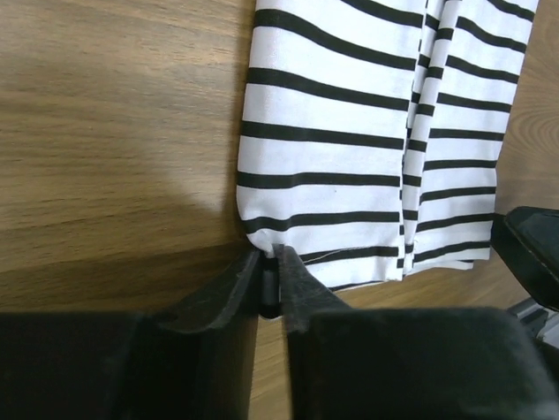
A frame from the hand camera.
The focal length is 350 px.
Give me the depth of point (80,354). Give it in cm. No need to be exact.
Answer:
3 centimetres
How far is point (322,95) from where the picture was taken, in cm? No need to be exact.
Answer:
14 centimetres
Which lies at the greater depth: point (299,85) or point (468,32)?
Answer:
point (468,32)
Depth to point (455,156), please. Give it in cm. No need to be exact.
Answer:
21 centimetres
